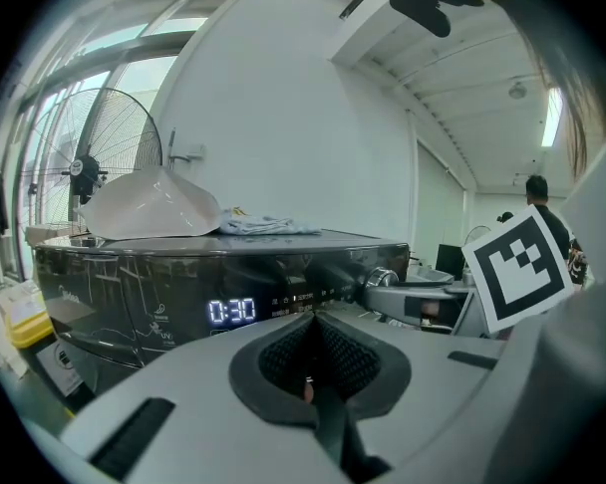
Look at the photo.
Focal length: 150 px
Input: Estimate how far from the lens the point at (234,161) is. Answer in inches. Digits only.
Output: 28.7
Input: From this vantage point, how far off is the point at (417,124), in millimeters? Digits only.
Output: 1387
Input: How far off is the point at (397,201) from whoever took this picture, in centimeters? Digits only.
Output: 131.7
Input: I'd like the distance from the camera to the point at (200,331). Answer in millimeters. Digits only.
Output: 106
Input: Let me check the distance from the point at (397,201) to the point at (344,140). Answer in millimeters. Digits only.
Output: 803
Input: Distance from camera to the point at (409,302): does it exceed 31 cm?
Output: no
